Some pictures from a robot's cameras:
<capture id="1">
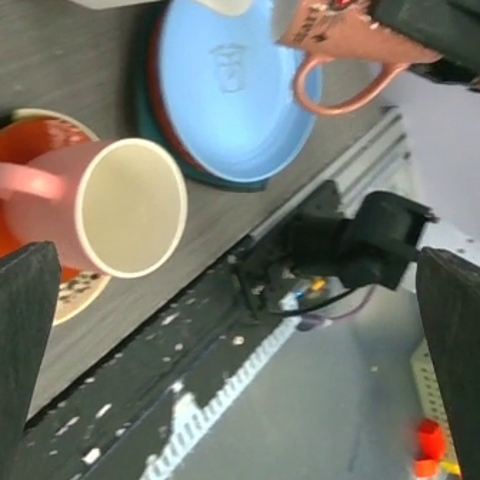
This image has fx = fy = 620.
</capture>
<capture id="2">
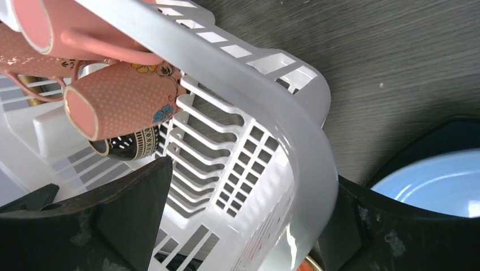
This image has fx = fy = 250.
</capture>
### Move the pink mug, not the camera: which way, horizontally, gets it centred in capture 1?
Right.

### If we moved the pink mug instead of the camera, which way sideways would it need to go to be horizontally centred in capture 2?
Right.

